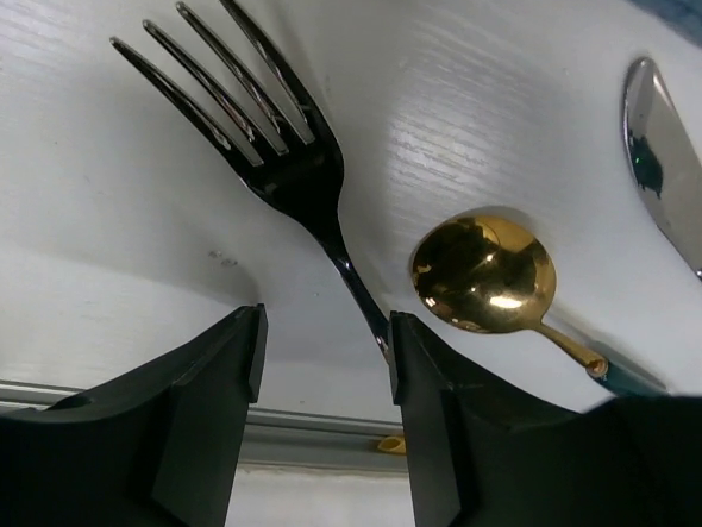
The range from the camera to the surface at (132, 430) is 6.2 cm.
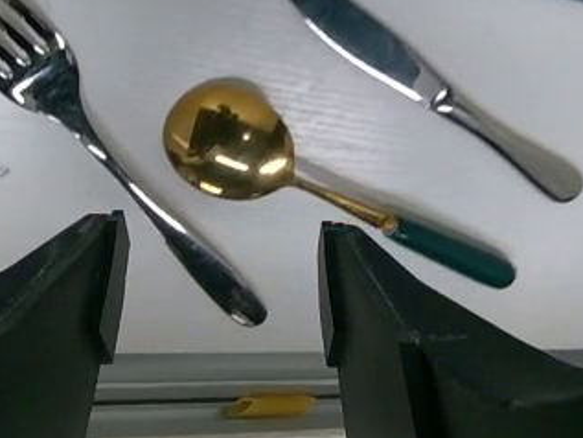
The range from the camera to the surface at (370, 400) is 10.1 cm.
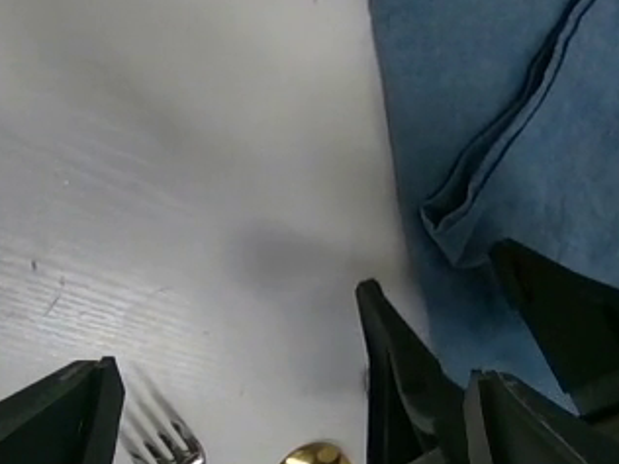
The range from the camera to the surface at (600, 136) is 35.8 cm.
